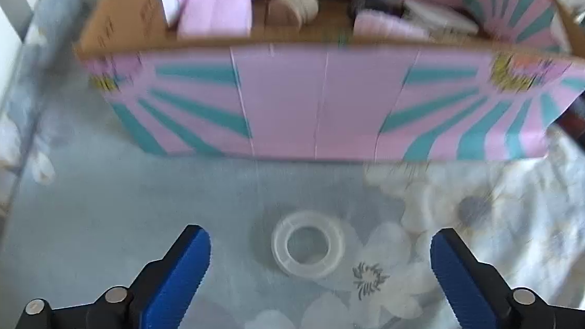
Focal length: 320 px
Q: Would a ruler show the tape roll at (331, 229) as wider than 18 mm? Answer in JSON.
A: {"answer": true}
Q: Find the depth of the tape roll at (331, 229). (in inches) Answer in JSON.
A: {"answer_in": 7.7}
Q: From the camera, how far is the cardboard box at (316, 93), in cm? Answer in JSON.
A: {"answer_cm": 16.0}
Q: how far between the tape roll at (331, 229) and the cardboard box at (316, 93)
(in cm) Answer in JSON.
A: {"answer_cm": 8.7}
